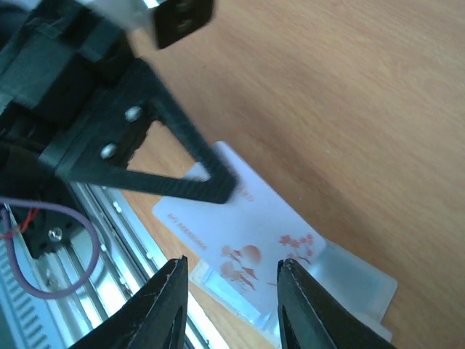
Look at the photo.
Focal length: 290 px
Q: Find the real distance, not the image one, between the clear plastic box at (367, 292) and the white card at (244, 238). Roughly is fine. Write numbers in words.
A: One hundred fifty-five millimetres.
